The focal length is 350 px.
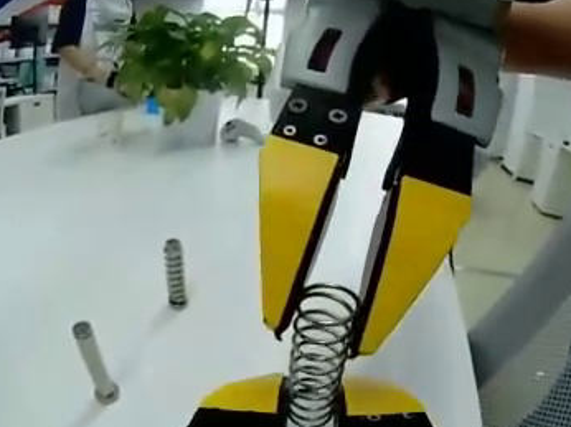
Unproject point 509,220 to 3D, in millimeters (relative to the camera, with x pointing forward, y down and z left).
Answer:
(2780, 61, -2072)

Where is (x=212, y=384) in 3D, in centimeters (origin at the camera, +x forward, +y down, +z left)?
(20.0, 10.8, 4.8)

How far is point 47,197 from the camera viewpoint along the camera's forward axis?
1.467 feet

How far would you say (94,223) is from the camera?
1.266 feet

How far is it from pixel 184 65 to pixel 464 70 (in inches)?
26.72

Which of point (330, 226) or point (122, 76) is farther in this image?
point (122, 76)

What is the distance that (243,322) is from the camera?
0.258 meters

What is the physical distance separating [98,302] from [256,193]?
303mm

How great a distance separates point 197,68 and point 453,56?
0.666 metres

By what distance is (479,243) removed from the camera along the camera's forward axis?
7.636 feet

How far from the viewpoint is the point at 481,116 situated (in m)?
0.098

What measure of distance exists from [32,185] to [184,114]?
1.147ft

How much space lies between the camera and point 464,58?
108mm

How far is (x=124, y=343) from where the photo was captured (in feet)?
0.726

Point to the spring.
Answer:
(322, 351)

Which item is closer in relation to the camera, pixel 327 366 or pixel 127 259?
pixel 327 366

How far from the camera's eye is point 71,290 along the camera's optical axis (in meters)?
0.265

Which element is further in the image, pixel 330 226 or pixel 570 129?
pixel 570 129
